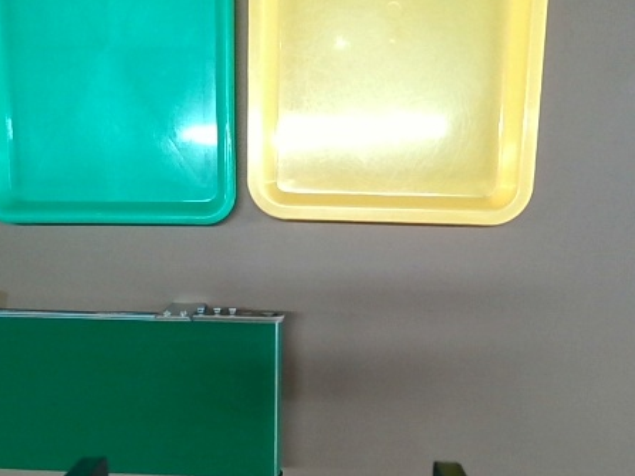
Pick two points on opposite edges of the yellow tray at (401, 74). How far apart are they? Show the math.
Actual span: about 26.8 cm
Edge pixels: (247, 78), (541, 78)
Span in pixels = 541 - 247 = 294 px
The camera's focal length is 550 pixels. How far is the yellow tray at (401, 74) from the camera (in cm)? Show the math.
Distance from the camera = focal length * actual span / span in pixels = 550 * 26.8 / 294 = 50.1 cm
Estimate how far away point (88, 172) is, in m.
0.545
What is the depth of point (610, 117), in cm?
51.7
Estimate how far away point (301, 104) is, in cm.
52.8
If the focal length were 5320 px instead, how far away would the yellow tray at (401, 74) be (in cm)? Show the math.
Distance from the camera = focal length * actual span / span in pixels = 5320 * 26.8 / 294 = 485.0 cm
